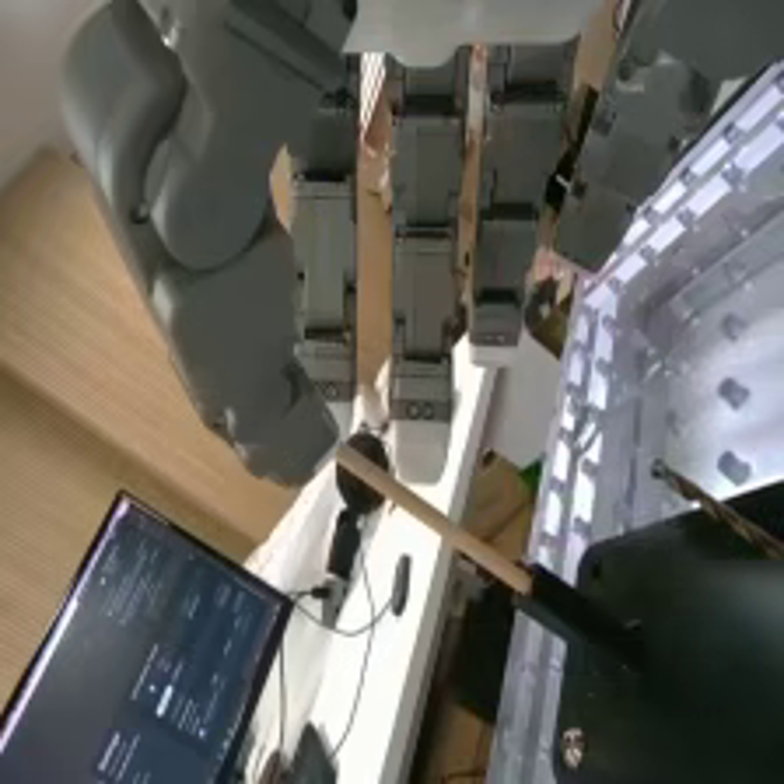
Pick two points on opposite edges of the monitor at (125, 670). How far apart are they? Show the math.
Physical span ≈ 31.5 cm
Edge pixels: (50, 631), (243, 732)
Apparent span = sqrt((243 - 50)^2 + (732 - 631)^2) = 218 px
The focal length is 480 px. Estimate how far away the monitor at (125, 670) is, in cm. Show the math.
Depth = focal length * physical span / apparent span = 480 * 31.5 / 218 = 69.4 cm
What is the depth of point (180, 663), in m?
0.742
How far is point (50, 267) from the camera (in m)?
2.340
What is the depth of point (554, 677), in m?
0.209
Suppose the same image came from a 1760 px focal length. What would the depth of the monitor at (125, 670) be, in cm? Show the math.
Depth = focal length * physical span / apparent span = 1760 * 31.5 / 218 = 254.3 cm
